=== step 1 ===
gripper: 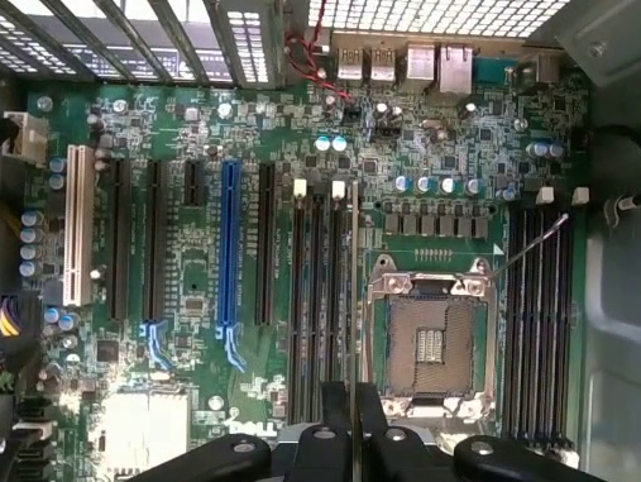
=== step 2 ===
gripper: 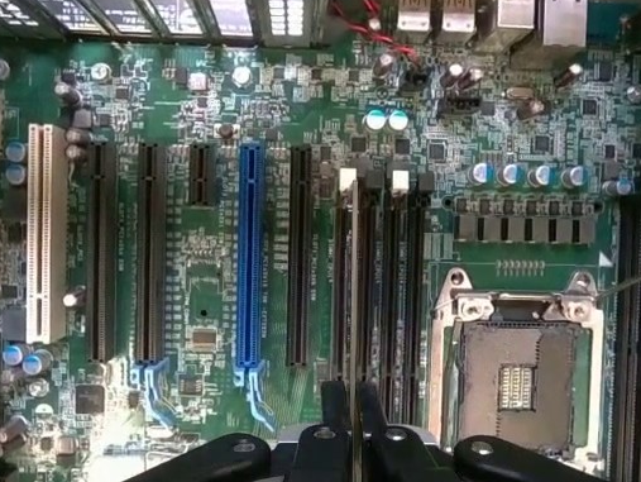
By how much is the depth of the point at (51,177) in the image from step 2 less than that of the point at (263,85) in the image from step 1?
8.4cm
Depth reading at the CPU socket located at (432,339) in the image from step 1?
around 28.7cm
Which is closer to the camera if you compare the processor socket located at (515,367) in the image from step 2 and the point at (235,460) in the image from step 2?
the point at (235,460) in the image from step 2
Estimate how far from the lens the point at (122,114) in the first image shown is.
around 27.7cm
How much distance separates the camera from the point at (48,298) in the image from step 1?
around 27.0cm
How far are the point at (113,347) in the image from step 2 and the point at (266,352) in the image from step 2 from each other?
around 6.4cm
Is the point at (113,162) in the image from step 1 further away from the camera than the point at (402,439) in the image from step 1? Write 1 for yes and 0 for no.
1
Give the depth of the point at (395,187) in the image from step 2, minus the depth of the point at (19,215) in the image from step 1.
-7.7cm
